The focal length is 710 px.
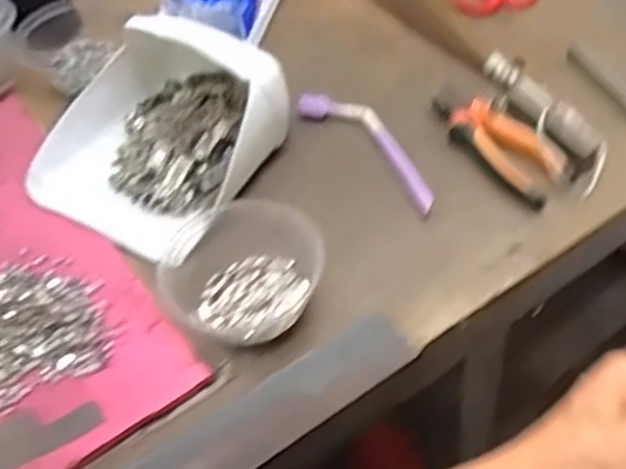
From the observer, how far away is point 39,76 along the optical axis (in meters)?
0.674

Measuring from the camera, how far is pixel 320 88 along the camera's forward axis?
0.663 meters

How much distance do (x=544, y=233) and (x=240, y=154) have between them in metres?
0.244

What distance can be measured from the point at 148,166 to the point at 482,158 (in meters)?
0.267

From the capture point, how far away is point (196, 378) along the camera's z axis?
1.615 feet

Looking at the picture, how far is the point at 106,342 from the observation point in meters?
0.516

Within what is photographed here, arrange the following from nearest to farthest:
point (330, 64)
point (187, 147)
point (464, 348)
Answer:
point (464, 348), point (187, 147), point (330, 64)

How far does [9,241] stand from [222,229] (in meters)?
0.164

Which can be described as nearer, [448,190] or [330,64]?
[448,190]

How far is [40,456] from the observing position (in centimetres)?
47.5

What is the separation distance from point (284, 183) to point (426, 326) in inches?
7.39

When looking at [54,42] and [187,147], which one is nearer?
[187,147]

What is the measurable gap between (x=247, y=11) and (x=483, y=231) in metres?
0.319

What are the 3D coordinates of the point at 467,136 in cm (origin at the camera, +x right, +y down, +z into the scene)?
(13.2, -8.3, 59.2)

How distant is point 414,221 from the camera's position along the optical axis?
1.840ft

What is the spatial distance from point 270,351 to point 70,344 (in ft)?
0.427

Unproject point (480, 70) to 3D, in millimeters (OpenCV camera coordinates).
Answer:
(159, -154, 656)

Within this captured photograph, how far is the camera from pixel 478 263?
0.531m

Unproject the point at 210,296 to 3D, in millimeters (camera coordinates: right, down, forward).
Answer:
(-69, 45, 532)

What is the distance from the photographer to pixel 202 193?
59.3 cm

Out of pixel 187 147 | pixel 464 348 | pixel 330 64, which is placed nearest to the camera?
pixel 464 348

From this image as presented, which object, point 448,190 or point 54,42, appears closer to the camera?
point 448,190

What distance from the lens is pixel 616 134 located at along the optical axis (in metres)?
0.587
